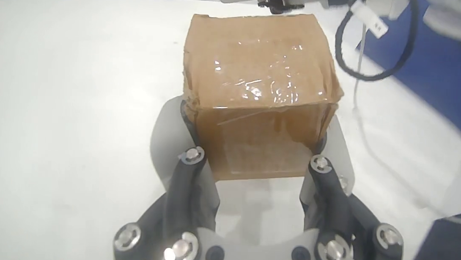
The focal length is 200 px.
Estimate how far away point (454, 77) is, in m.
0.45
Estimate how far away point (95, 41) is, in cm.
28.0
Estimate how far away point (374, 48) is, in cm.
58.6
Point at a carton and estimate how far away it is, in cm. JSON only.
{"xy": [259, 71], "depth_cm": 9.9}
